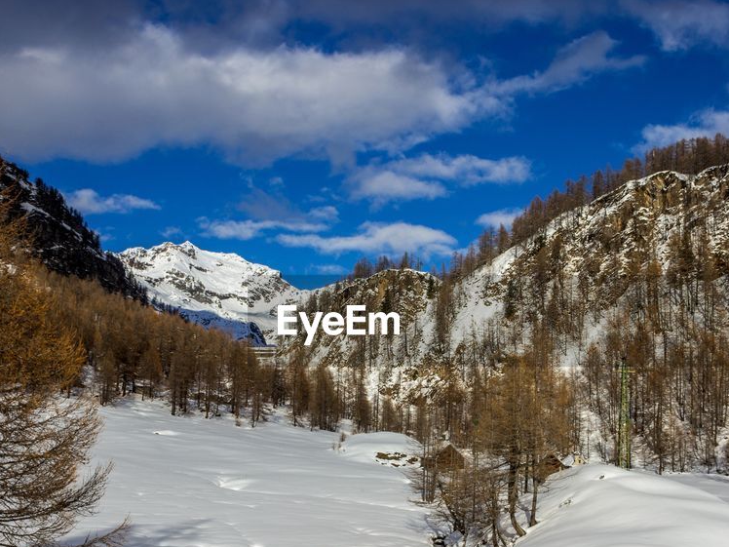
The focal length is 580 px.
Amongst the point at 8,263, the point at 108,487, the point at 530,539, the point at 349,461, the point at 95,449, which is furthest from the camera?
the point at 349,461

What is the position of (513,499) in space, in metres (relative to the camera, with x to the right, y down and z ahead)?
(8.91, 13.48, 32.47)

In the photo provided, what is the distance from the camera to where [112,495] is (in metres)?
41.5

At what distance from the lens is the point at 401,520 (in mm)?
40975

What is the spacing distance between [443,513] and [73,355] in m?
32.4

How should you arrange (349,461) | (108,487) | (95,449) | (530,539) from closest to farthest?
1. (530,539)
2. (108,487)
3. (95,449)
4. (349,461)

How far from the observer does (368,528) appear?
1468 inches

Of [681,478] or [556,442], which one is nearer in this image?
[556,442]

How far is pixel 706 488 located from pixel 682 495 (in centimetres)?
2871

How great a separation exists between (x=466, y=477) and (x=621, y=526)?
10.9 metres

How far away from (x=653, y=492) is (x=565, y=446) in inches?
239

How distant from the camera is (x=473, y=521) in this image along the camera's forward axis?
33673 mm

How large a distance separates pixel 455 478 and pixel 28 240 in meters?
27.3

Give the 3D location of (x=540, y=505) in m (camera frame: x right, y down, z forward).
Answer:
(12.06, 15.83, 36.93)

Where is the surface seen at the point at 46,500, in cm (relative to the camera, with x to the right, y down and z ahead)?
(-693, 508, 1335)

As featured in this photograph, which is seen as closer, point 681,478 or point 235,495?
point 235,495

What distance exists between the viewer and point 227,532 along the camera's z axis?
3420 cm

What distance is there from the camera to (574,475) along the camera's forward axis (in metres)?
39.1

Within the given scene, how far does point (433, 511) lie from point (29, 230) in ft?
124

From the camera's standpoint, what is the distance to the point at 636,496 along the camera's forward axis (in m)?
28.0

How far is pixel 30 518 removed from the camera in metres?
13.2

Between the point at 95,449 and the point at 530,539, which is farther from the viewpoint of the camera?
the point at 95,449

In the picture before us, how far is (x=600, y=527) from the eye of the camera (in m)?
25.1
